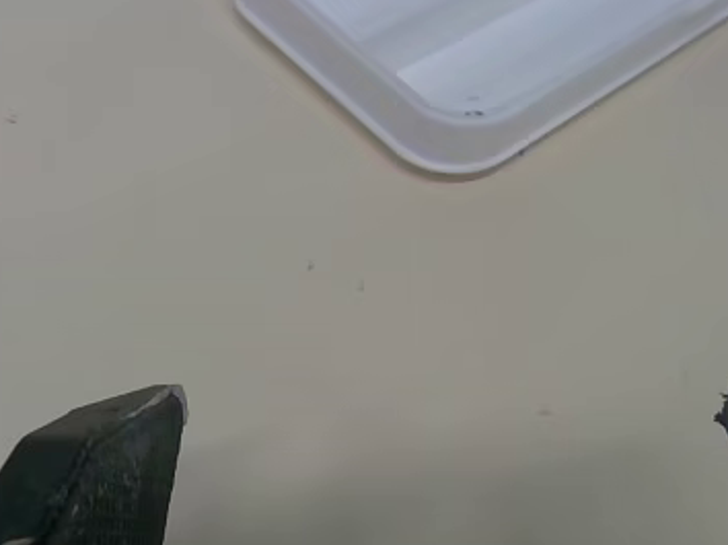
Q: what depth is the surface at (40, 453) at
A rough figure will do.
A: Around 7 centimetres.
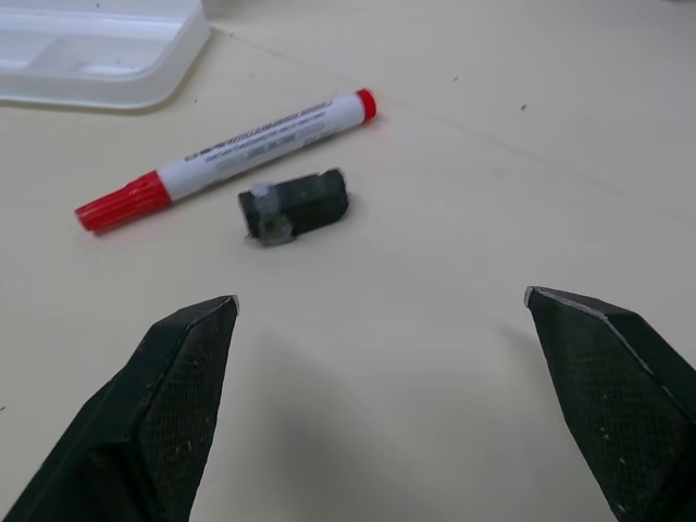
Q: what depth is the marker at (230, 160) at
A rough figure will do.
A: Around 16 centimetres.
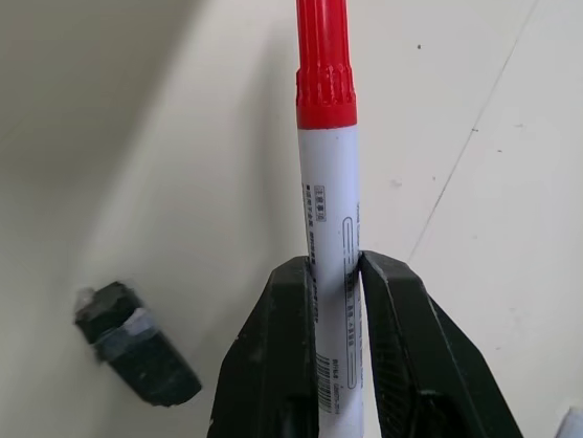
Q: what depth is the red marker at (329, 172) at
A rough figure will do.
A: Around 9 centimetres.
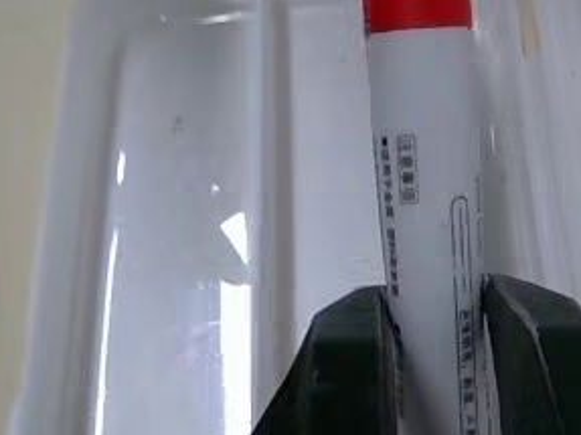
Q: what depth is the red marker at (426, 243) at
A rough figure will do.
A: Around 9 centimetres.
